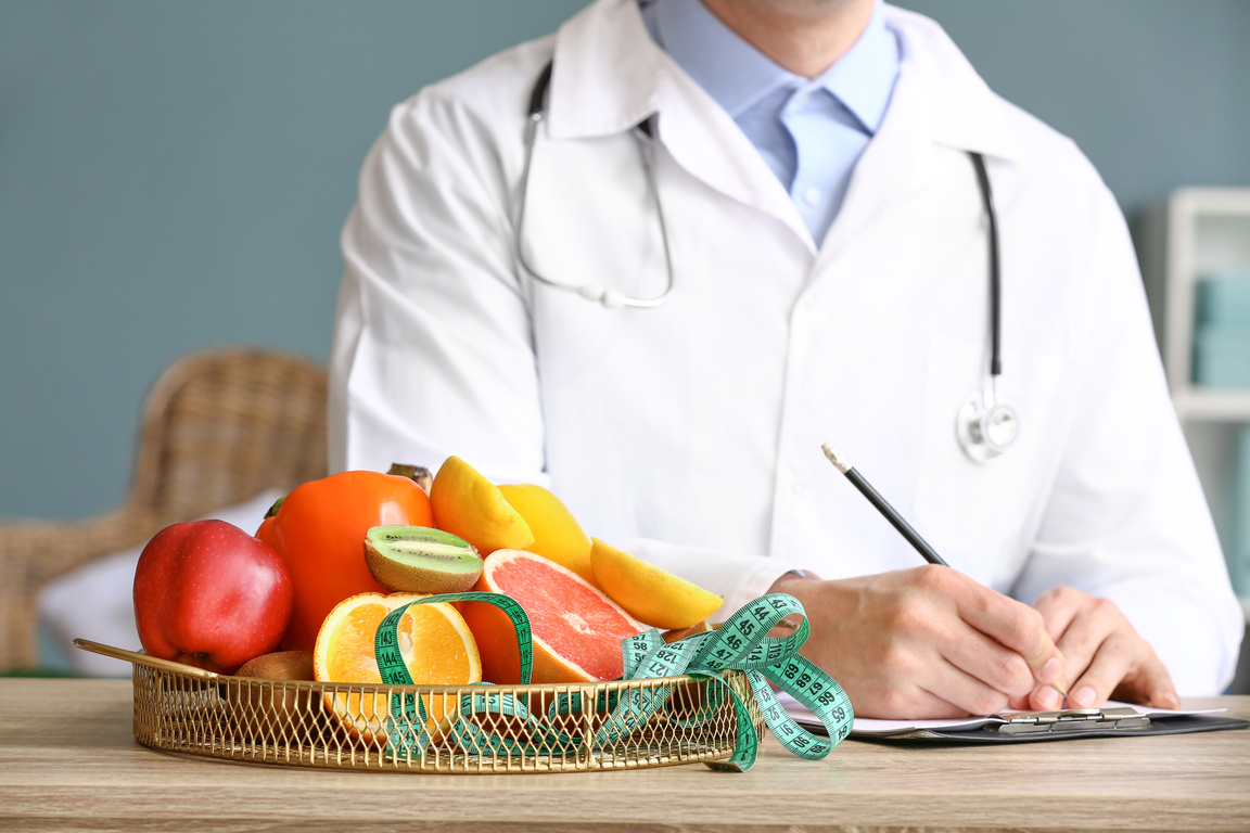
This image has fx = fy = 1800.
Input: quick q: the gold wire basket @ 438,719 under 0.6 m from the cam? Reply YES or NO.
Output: NO
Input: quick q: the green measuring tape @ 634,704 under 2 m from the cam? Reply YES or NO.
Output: YES
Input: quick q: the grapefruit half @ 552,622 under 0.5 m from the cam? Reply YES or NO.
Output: NO
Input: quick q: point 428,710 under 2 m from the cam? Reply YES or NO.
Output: YES
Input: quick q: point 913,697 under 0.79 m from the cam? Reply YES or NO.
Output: NO
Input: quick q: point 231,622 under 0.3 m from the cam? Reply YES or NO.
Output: NO
